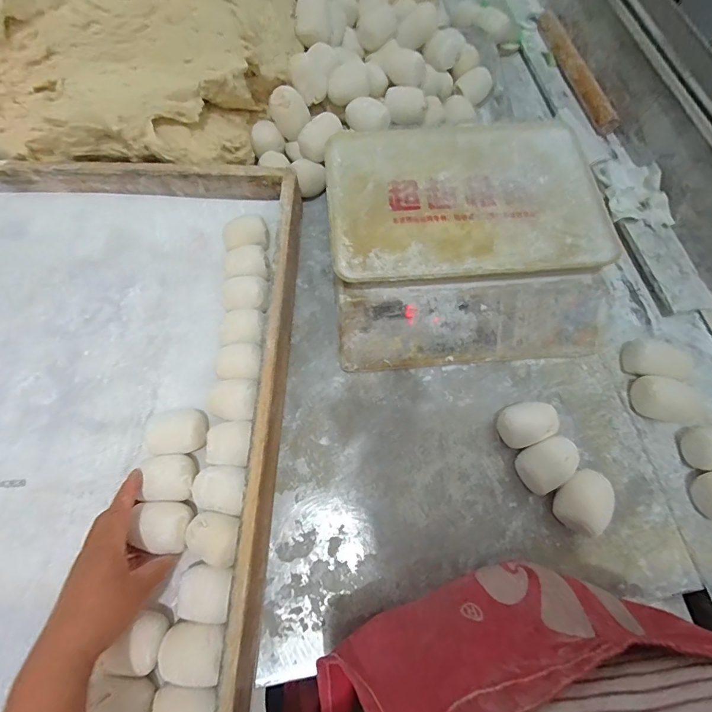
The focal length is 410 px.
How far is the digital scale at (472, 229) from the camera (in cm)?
54.1
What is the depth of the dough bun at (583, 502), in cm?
44.6
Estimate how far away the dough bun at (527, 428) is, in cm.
47.8
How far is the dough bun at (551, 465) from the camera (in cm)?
46.0
